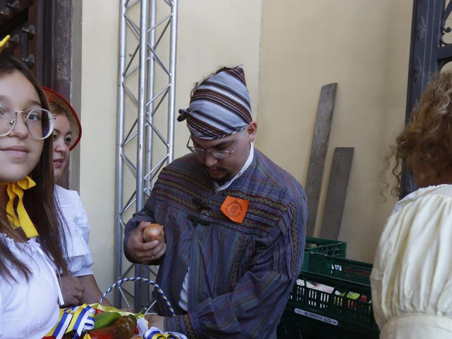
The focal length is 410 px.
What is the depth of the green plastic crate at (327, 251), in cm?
288.3
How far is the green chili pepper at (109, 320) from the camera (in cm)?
132.2
